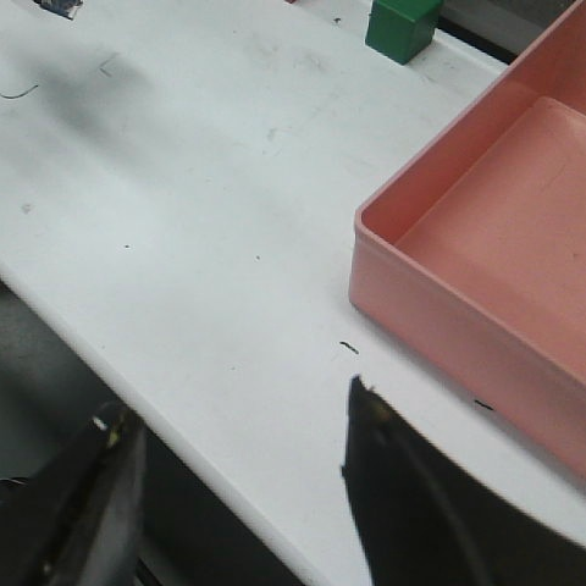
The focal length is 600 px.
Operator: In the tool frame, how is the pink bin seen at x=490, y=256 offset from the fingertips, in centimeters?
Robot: 19.8 centimeters to the right; 7.9 centimeters down; 35.1 centimeters forward
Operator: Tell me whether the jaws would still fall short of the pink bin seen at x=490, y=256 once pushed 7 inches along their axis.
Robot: yes
